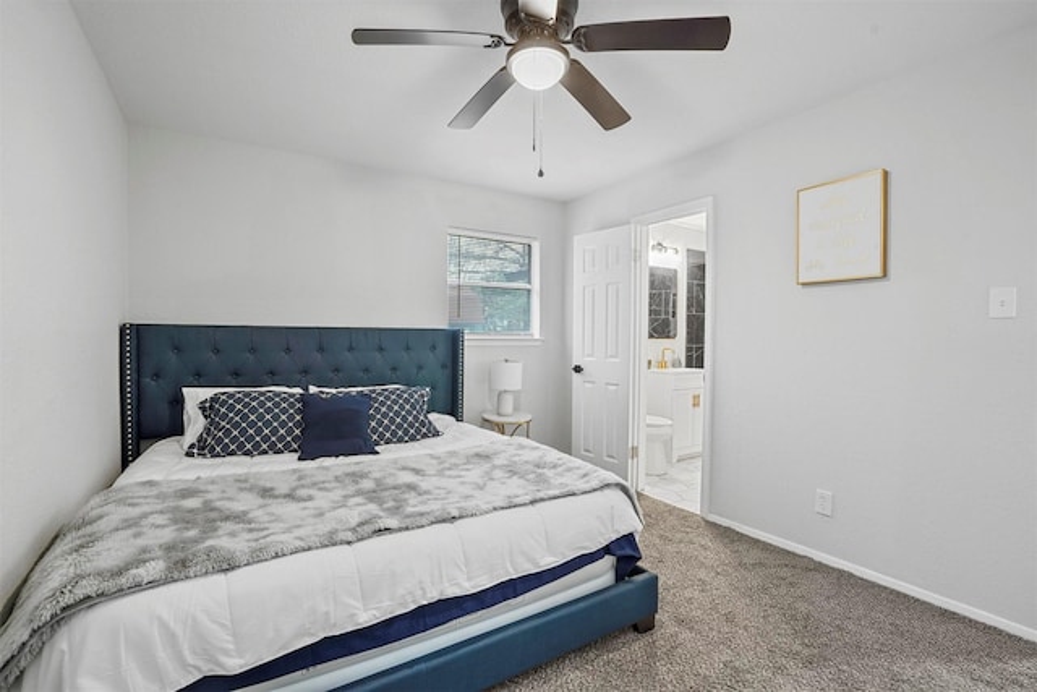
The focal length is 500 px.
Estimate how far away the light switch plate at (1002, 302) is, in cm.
210.0
